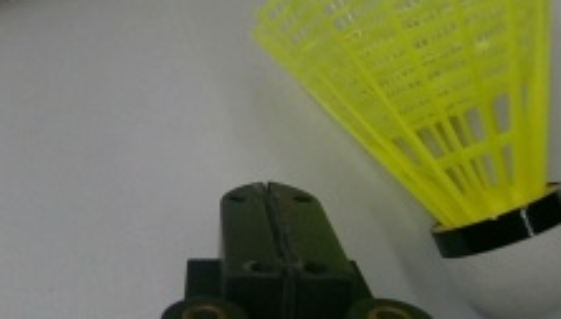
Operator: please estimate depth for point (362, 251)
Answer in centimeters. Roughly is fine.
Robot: 13cm
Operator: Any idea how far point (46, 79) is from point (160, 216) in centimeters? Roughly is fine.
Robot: 5cm
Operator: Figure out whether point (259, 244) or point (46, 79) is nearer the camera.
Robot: Point (259, 244)
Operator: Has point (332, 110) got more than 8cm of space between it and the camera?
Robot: Yes
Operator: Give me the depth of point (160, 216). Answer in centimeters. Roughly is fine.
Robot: 14cm
